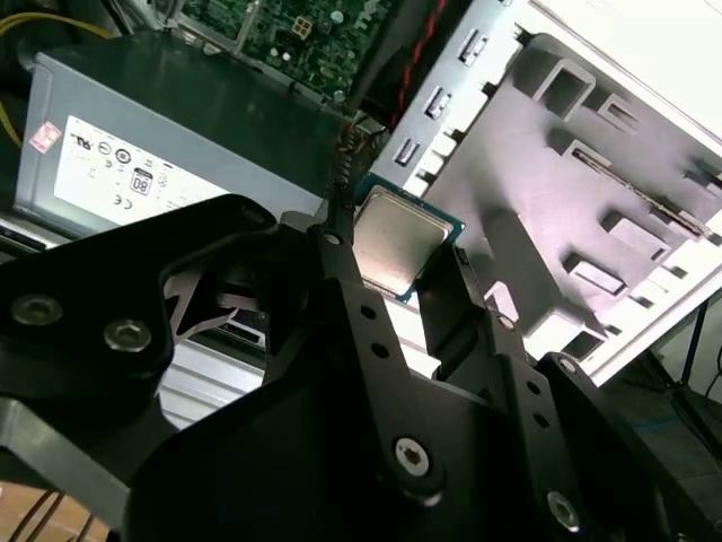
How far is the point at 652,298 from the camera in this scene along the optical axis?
0.423 metres

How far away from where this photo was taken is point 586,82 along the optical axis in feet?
0.924

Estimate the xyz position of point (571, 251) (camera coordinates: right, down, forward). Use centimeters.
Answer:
(18.6, -1.5, 39.0)

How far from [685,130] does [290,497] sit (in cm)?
39.7

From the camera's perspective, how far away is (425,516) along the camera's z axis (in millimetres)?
61

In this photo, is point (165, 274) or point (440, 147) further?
point (440, 147)

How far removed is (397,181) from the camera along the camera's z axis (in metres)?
0.185

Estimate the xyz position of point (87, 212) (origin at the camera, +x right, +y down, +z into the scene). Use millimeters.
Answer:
(-132, -27, 214)

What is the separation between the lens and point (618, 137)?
334 mm

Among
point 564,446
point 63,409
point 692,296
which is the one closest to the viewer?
point 63,409

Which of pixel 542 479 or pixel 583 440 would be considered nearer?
pixel 542 479

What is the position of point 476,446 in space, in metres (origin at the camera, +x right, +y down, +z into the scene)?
(0.021, 0.032, 0.079)

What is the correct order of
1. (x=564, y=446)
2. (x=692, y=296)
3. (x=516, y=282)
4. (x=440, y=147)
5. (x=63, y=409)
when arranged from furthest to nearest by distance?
(x=692, y=296) → (x=440, y=147) → (x=516, y=282) → (x=564, y=446) → (x=63, y=409)

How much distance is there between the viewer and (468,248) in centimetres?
39.3

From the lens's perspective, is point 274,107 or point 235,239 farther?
point 274,107

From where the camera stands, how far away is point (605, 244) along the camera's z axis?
1.261ft

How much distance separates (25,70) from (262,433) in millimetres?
386

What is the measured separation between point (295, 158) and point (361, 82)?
62mm

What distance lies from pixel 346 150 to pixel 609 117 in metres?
0.189

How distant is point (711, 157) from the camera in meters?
0.341

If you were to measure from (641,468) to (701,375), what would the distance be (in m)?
1.764

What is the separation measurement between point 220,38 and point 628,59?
0.279 m

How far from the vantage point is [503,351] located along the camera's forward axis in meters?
0.108
